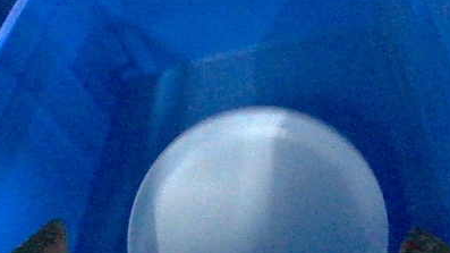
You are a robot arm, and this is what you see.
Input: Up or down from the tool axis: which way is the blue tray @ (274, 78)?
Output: Go down.
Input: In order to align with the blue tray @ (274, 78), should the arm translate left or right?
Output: It's right for the blue tray @ (274, 78).
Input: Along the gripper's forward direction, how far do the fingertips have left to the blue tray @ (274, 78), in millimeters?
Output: Still 358 millimeters.
